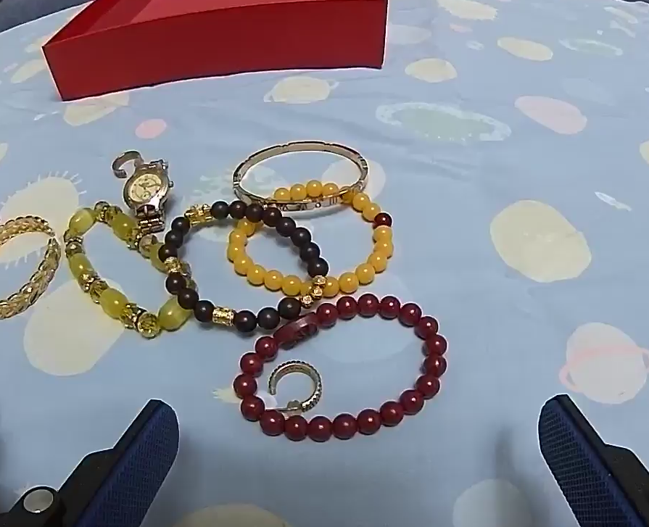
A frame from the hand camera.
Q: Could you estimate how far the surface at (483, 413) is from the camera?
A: 13.3 cm
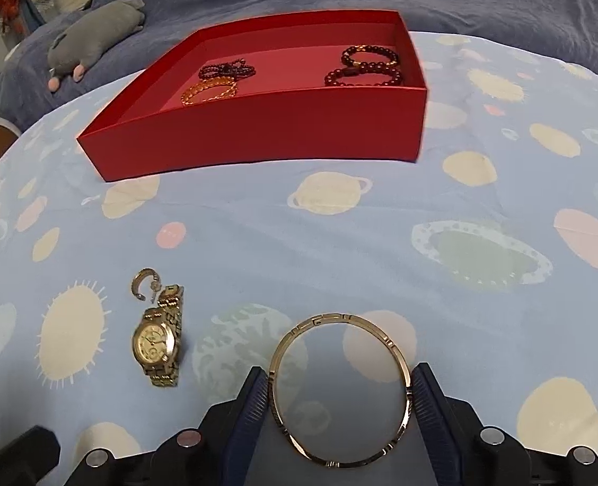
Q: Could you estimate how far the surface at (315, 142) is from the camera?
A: 18.9 cm
